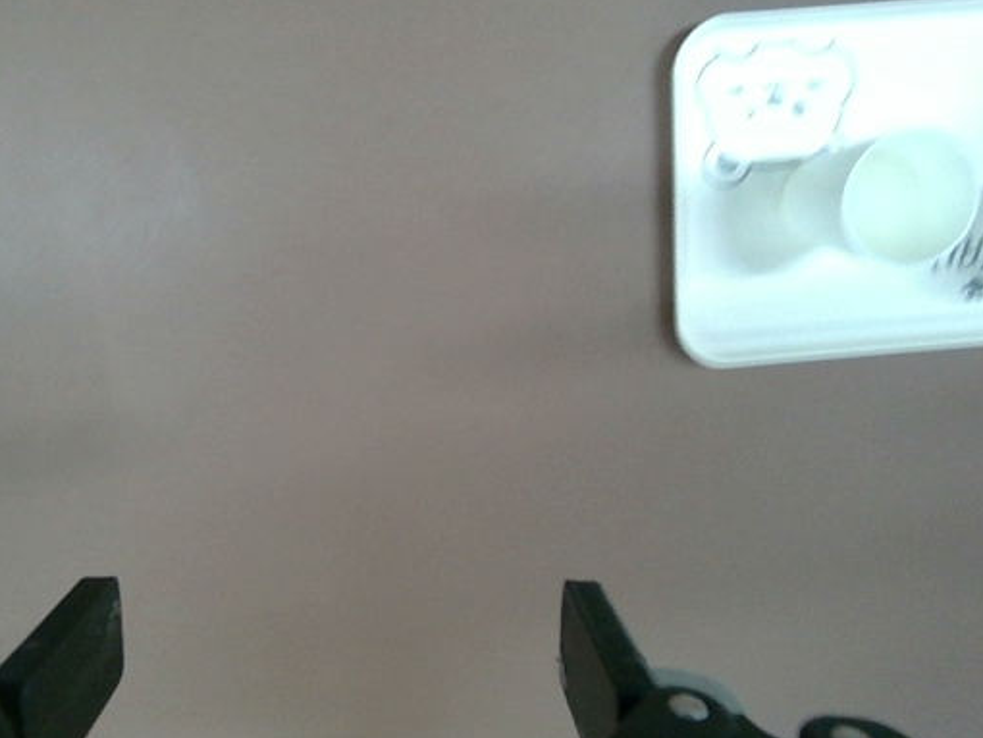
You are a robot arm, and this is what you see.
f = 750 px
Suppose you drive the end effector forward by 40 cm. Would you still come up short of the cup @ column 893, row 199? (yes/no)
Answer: no
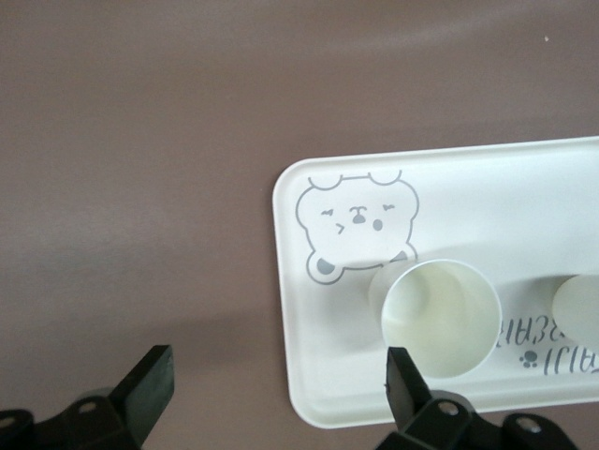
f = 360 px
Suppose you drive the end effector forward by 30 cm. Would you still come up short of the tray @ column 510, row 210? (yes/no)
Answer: no
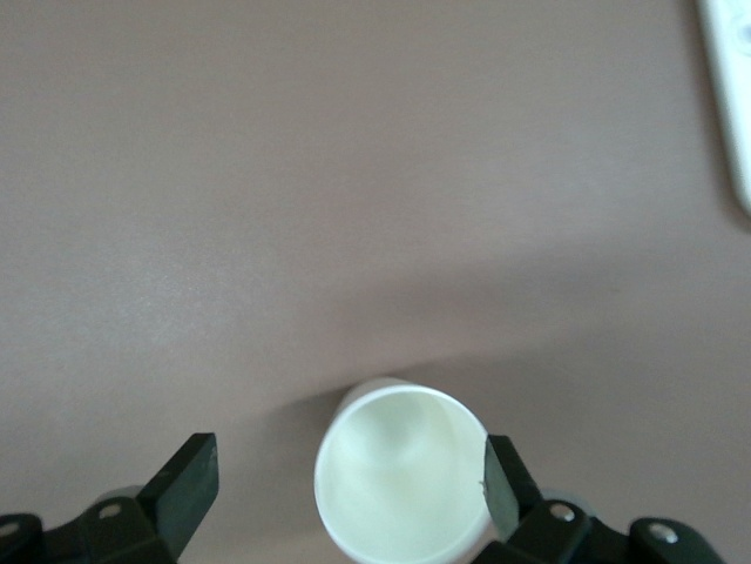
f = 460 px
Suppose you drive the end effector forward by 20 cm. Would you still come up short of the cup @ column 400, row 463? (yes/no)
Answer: no
